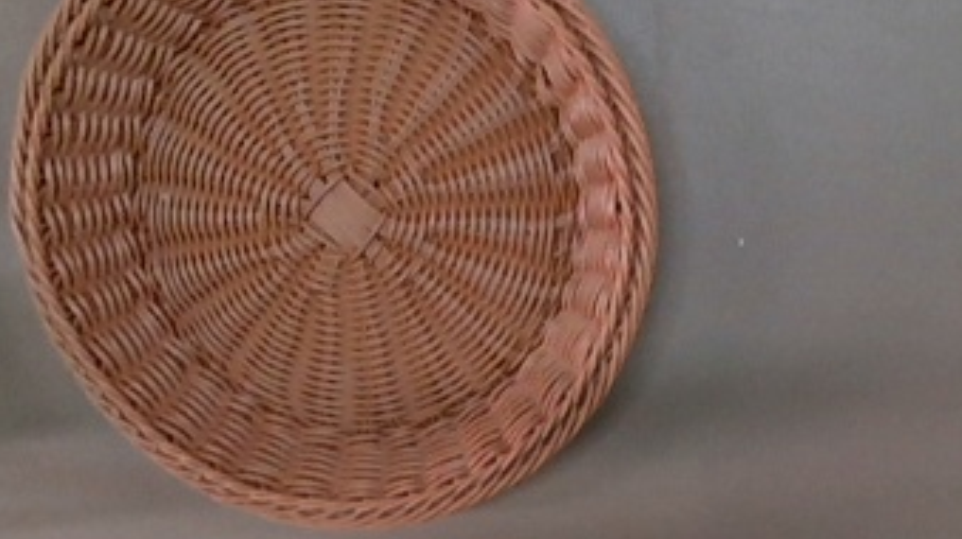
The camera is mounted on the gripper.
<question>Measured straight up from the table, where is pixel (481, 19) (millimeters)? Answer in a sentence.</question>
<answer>Pixel (481, 19) is 16 mm above the table.</answer>
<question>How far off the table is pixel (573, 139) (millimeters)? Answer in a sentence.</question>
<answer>Relative to the table, the height of pixel (573, 139) is 25 mm.</answer>
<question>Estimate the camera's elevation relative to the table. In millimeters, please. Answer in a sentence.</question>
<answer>The camera is 547 mm above the table.</answer>
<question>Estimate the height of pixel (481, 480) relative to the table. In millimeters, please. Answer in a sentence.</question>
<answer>Measured up from the table, pixel (481, 480) is at 53 mm.</answer>
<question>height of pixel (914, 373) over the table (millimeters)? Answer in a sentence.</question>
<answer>Measured up from the table, pixel (914, 373) is at 0 mm.</answer>
